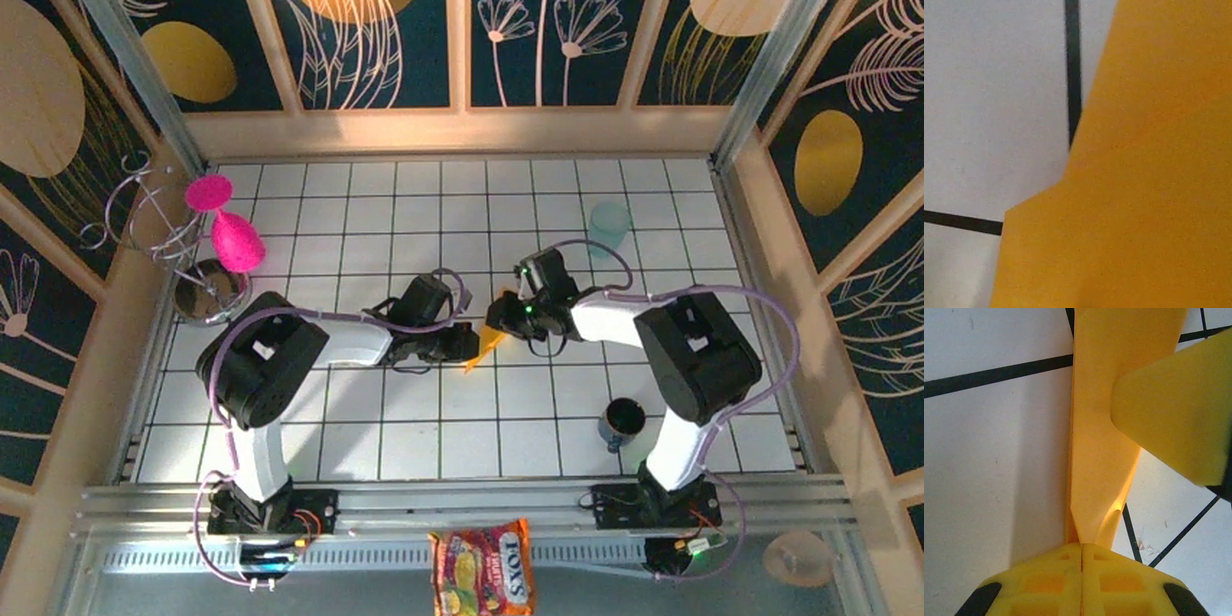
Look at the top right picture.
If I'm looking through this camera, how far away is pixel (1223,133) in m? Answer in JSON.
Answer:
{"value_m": 0.066}
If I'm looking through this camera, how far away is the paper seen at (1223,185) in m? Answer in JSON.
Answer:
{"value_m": 0.067}
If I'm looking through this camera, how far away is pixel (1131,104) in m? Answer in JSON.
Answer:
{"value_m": 0.081}
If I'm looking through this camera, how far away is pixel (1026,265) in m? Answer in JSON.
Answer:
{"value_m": 0.089}
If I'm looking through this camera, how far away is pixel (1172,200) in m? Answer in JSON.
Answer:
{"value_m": 0.070}
